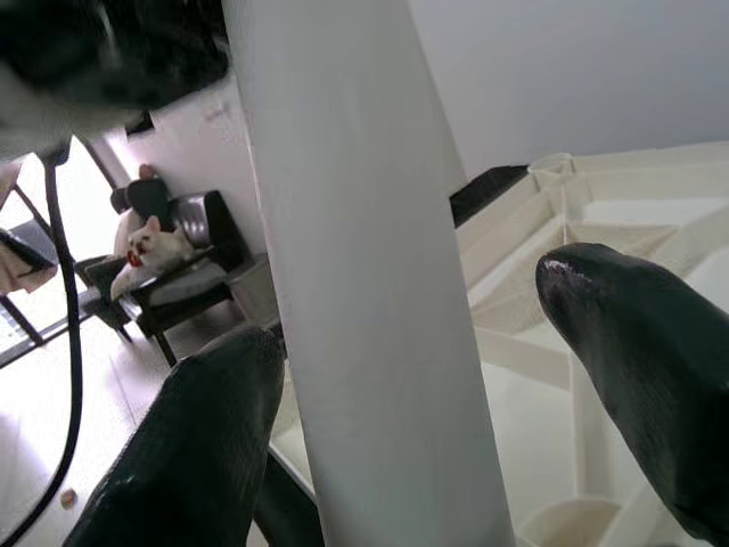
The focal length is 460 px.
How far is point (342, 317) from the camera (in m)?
0.08
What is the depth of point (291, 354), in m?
0.09
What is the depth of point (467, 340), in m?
0.09
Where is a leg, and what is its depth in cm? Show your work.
Position in the image: (365, 285)
Edge pixels: (277, 290), (457, 256)
Size in pixels = sqrt((457 - 277)^2 + (290 - 256)^2) = 183 px
Real size: about 3.6 cm
Depth = focal length * real size / size in pixels = 460 * 3.6 / 183 = 9.0 cm
